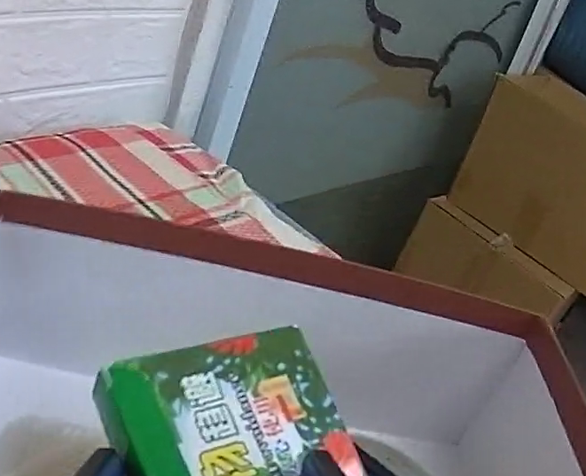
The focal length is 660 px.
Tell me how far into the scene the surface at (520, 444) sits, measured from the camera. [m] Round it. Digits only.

0.32

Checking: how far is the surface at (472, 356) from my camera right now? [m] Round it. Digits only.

0.35

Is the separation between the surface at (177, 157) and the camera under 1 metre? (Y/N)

Y.

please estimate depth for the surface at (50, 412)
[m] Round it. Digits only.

0.31

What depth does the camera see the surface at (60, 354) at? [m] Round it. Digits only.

0.33

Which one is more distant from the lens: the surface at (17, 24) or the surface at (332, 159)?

surface at (332, 159)

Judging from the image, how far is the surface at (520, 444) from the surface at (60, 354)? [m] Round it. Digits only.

0.25

